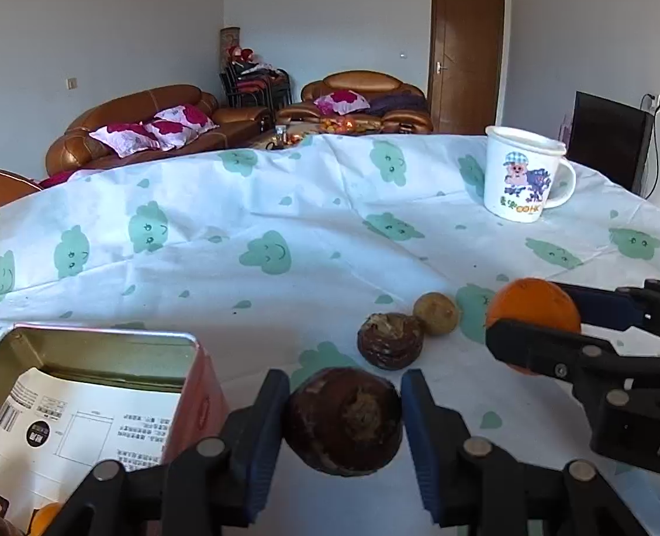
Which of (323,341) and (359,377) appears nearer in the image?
(359,377)

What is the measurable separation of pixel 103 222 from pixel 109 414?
0.24m

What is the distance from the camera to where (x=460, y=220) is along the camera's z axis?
1.209ft

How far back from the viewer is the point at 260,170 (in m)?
0.37

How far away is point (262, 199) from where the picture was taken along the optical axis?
37.2 centimetres

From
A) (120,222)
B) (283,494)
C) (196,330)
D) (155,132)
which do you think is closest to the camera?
(283,494)

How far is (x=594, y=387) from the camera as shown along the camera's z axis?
0.271 ft

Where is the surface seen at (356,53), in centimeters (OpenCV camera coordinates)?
(29.5, -258.9, 374.1)

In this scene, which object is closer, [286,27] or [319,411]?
[319,411]

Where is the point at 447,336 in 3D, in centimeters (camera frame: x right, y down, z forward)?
(7.5, 4.3, 21.7)

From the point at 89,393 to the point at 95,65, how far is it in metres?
3.21

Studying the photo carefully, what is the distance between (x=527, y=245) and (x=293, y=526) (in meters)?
0.33

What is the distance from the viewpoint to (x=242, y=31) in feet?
12.54

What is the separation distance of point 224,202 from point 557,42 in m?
3.40

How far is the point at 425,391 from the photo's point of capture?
9.9 cm

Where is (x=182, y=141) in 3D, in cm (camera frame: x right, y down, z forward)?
(-111.4, -95.8, 241.5)

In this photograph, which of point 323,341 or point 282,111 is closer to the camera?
point 323,341

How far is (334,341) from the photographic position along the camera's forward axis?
217mm

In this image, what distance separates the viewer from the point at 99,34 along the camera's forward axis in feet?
6.71

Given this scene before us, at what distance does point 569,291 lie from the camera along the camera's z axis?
147 millimetres

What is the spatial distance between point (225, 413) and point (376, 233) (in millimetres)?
221

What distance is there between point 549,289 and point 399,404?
87mm

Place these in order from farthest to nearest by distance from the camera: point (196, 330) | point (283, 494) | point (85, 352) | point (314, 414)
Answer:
1. point (196, 330)
2. point (85, 352)
3. point (283, 494)
4. point (314, 414)
